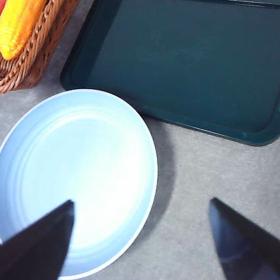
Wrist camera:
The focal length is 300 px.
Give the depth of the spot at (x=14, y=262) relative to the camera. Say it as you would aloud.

three inches

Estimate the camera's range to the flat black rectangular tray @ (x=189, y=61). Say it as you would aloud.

thirteen inches

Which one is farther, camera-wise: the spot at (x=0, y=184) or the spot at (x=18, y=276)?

the spot at (x=0, y=184)

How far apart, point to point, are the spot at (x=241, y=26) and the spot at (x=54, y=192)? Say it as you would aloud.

eleven inches

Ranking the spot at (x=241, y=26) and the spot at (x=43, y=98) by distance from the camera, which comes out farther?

the spot at (x=43, y=98)

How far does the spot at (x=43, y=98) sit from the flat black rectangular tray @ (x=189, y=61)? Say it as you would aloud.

eight inches

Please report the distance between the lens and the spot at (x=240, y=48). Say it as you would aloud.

twelve inches

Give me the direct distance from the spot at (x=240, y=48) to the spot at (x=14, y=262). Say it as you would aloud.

twelve inches

